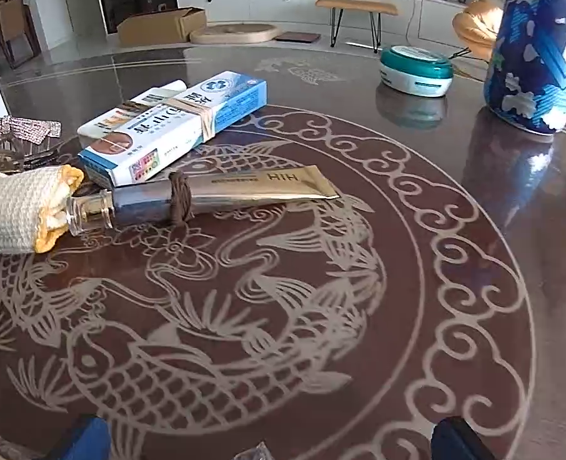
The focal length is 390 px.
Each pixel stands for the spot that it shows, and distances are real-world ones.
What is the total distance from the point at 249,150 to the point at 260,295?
0.406 feet

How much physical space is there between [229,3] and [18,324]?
10.015ft

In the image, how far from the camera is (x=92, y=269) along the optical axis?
0.573ft

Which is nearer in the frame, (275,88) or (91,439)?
(91,439)

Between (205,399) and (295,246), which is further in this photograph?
(295,246)

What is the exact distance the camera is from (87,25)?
3683mm

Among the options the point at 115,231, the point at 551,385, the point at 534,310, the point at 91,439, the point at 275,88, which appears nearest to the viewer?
the point at 91,439

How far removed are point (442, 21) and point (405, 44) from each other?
1.072 ft

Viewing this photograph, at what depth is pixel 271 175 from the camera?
208mm

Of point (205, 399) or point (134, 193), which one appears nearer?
point (205, 399)

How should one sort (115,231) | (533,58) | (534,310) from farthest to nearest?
(533,58) > (115,231) > (534,310)

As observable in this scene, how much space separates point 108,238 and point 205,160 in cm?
8.4

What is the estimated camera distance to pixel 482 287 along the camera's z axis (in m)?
0.162

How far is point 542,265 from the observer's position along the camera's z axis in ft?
0.568

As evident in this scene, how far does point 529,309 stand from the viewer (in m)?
0.151

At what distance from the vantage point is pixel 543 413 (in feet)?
0.370

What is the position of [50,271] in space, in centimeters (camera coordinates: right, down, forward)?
(-12.3, 1.7, 17.4)

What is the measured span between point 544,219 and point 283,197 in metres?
0.166

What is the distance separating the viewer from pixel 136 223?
0.185m

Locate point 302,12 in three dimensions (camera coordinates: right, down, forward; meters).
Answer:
(0.148, -1.601, 2.456)

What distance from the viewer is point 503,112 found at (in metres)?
0.300

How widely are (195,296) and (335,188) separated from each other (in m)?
0.103

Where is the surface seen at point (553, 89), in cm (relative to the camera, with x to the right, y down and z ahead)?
(23.1, -13.5, 25.3)
